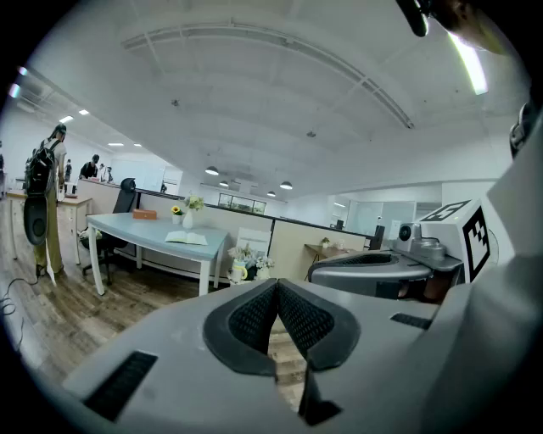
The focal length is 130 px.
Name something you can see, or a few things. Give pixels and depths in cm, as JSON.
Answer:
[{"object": "notebook", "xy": [187, 238], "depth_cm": 80.8}]

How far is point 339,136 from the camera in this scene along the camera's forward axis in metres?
3.12

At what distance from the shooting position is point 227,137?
4093 mm

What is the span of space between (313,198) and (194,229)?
4.90 metres

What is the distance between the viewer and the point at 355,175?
3215 millimetres

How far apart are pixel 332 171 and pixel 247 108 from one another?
131.07 inches

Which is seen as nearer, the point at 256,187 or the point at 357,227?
the point at 357,227

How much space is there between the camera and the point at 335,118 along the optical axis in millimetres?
2490

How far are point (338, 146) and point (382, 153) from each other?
1442 millimetres

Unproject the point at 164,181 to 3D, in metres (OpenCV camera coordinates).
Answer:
(-5.234, -1.635, 4.875)

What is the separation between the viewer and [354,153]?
3273 millimetres

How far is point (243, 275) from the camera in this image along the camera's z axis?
103.0cm

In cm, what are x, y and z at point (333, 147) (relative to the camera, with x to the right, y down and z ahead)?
(193.5, -225.7, 366.1)

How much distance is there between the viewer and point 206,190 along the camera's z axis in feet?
19.63

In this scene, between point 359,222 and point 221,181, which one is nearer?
point 359,222

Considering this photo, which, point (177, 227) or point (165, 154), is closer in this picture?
point (177, 227)

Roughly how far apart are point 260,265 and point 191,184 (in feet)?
20.13

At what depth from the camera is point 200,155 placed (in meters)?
4.96
